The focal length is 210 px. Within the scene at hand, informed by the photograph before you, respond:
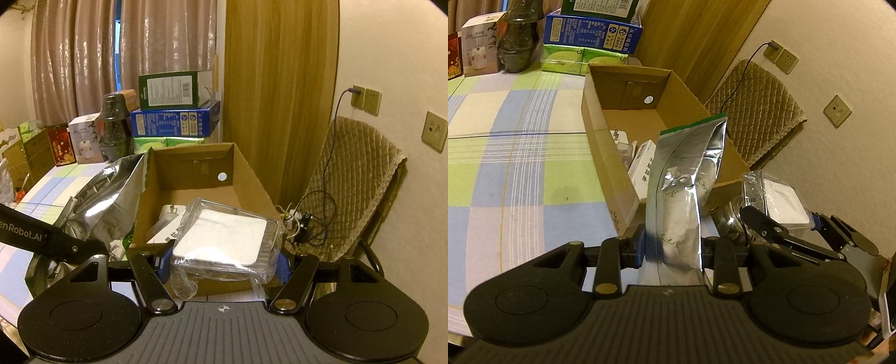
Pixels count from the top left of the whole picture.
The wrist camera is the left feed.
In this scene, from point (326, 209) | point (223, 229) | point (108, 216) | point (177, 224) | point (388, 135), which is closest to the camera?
point (223, 229)

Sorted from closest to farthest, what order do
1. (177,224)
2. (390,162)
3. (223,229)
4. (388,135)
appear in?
(223,229), (177,224), (390,162), (388,135)

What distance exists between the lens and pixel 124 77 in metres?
1.36

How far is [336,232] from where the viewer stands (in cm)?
68.6

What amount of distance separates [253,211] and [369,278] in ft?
1.12

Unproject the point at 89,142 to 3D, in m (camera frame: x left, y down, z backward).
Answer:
(0.511, -0.199, -0.672)

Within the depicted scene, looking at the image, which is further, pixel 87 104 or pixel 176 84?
pixel 87 104

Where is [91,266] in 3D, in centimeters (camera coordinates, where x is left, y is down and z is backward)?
(5.5, 3.0, -7.1)

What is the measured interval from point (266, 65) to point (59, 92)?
1.80 metres

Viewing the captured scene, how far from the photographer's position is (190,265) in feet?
0.35

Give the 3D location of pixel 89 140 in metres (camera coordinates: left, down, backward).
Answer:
(0.513, -0.205, -0.667)

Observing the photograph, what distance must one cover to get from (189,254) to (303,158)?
96.2cm

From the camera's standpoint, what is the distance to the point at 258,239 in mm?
122

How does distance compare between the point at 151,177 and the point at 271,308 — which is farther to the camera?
the point at 151,177

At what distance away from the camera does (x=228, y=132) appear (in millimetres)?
867

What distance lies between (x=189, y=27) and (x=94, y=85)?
90.7 cm

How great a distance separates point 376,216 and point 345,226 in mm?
126

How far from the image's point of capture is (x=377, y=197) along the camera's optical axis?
499mm

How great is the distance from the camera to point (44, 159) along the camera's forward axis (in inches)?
44.21

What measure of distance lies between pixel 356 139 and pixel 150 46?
1.54 metres

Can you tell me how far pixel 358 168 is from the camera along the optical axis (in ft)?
1.97

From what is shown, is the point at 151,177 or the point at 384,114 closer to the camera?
the point at 151,177

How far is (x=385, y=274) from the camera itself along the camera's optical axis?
509 millimetres
